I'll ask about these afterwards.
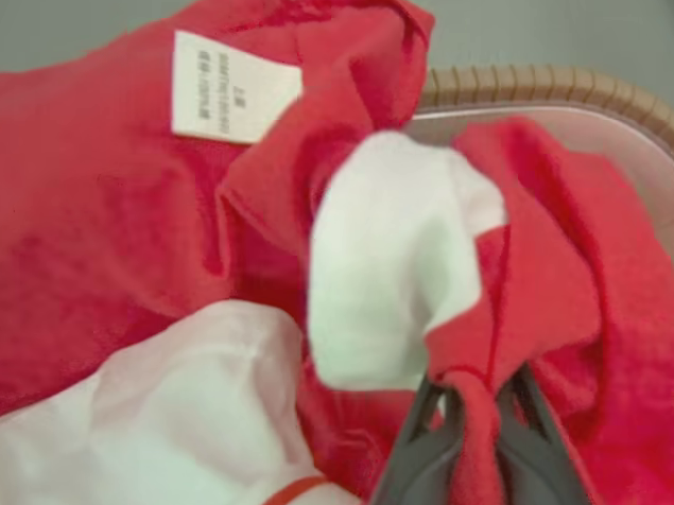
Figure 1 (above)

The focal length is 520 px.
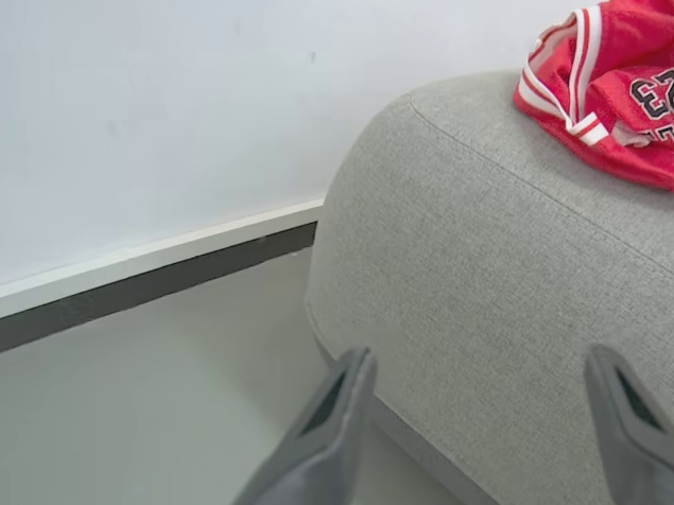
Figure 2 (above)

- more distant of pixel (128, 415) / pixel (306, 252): pixel (306, 252)
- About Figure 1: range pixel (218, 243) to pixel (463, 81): 8.7 centimetres
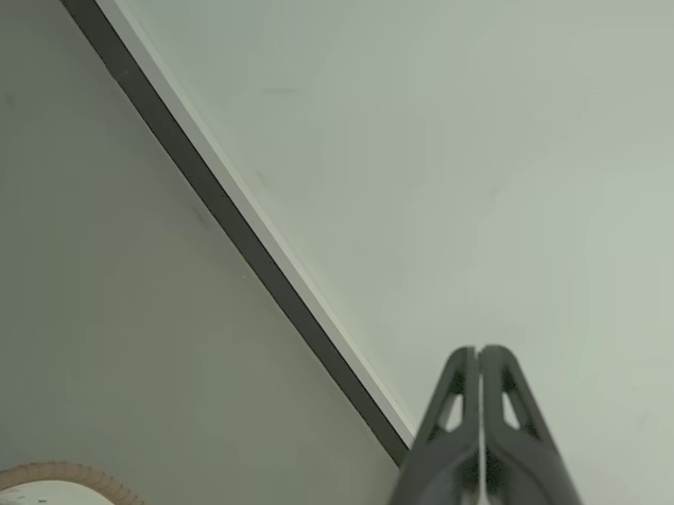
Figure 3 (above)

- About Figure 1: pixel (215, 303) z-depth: 15.2 centimetres
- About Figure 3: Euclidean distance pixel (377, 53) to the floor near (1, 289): 42.5 centimetres
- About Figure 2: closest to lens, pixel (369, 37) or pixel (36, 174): pixel (36, 174)
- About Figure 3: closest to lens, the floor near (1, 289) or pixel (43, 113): the floor near (1, 289)
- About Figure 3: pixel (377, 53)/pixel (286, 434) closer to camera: pixel (377, 53)
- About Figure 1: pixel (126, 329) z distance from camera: 16.0 centimetres
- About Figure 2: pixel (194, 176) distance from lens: 58.9 centimetres
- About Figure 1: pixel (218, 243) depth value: 15.5 centimetres
